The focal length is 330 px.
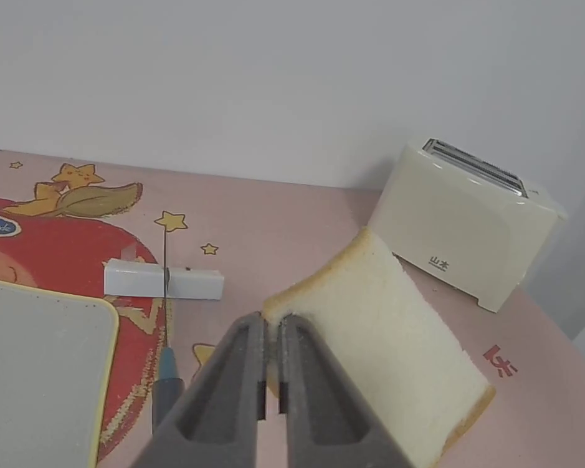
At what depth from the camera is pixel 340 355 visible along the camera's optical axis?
0.289ft

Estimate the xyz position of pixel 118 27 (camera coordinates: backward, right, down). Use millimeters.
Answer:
(-351, -239, -273)

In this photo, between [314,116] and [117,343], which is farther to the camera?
[314,116]

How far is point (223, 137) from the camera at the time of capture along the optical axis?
0.50m

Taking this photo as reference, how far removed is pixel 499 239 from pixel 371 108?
0.990ft

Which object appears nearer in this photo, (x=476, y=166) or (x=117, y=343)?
(x=117, y=343)

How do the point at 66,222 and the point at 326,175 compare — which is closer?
the point at 66,222

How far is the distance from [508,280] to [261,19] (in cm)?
50.0

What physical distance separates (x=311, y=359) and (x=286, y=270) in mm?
331

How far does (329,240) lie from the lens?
18.99 inches

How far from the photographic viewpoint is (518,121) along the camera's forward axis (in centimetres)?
67.7

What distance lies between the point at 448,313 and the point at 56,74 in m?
0.64

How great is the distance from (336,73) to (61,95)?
16.97 inches

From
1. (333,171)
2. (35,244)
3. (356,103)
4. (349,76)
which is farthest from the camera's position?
(333,171)

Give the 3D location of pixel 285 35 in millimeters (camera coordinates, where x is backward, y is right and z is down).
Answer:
(-424, -6, -289)

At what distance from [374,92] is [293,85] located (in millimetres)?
150

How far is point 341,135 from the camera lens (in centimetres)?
56.0

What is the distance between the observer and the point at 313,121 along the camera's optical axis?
52.8 centimetres

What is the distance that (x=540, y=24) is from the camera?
530mm

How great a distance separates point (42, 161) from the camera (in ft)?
1.36

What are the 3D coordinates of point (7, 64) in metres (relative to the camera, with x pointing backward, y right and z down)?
(-0.327, -0.414, -0.224)

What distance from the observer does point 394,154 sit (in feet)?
2.04

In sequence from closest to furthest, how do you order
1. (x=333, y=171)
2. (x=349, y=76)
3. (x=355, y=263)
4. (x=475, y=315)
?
(x=355, y=263) → (x=475, y=315) → (x=349, y=76) → (x=333, y=171)
